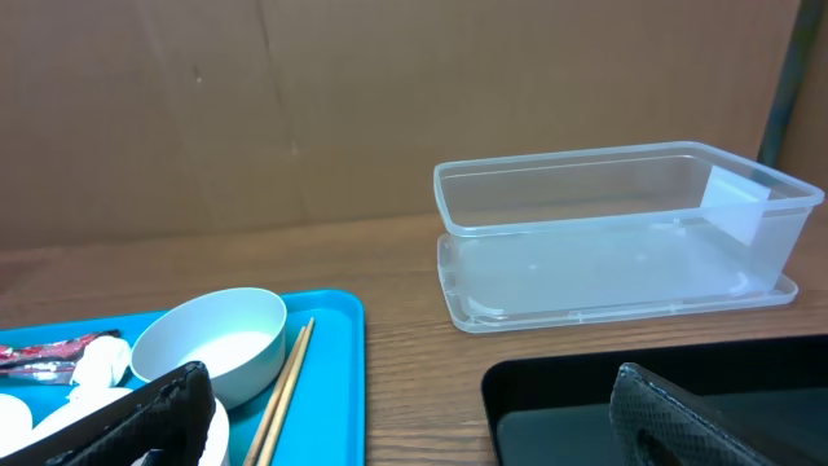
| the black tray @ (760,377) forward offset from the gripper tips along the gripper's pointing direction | 155 mm. |
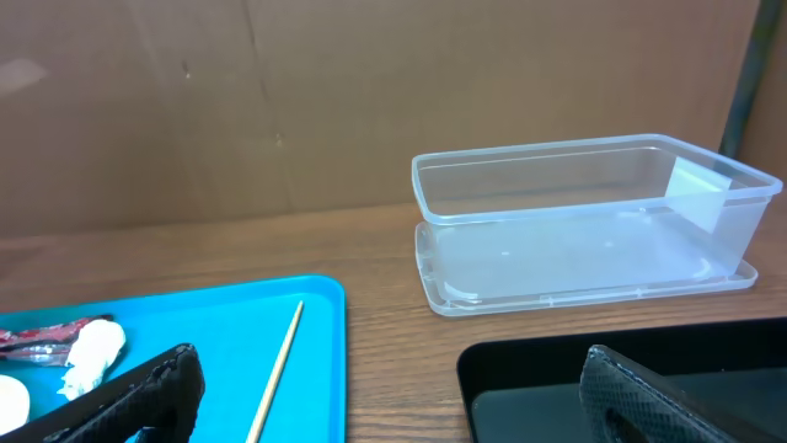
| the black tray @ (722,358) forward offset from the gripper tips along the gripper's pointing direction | 156 mm. |
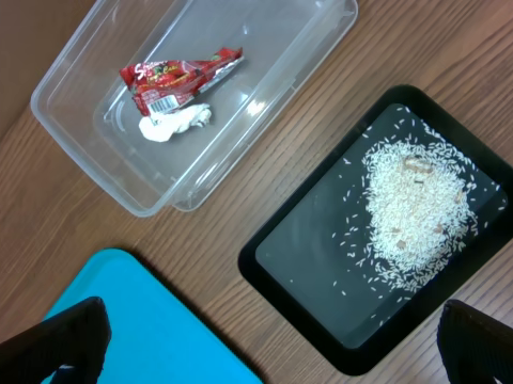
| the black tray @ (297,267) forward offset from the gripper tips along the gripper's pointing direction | 269 mm. |
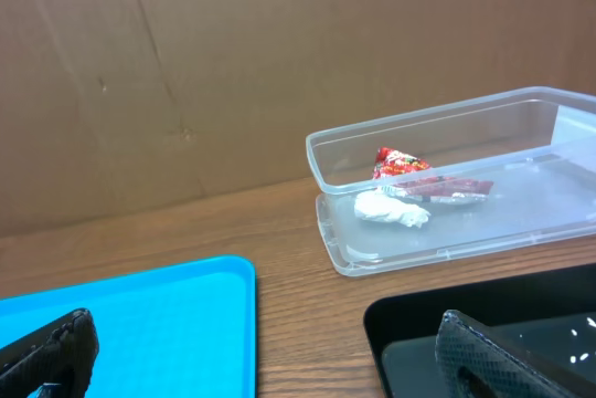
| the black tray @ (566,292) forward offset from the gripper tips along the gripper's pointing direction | 149 mm. |
